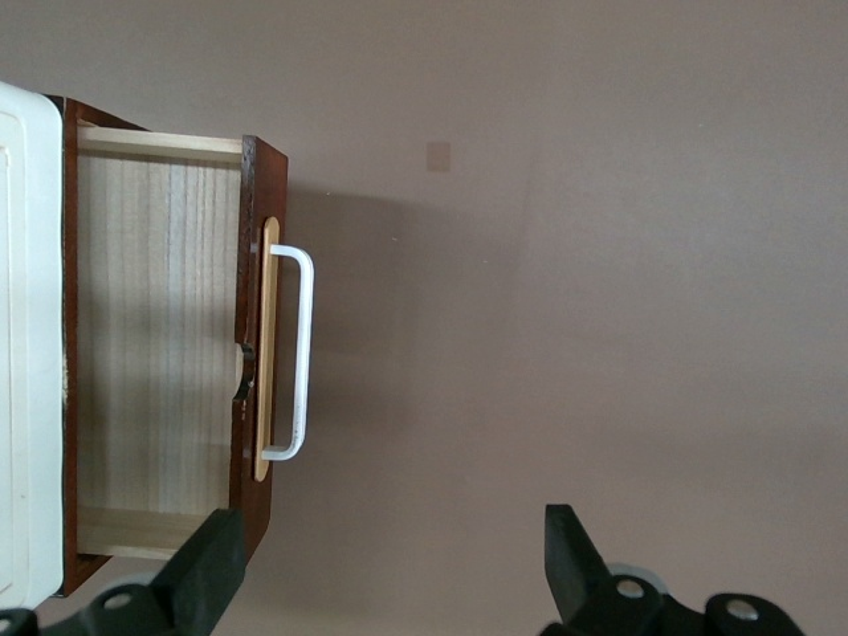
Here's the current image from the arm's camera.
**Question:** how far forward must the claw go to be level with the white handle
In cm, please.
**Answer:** 21.8

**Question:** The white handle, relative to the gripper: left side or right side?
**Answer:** left

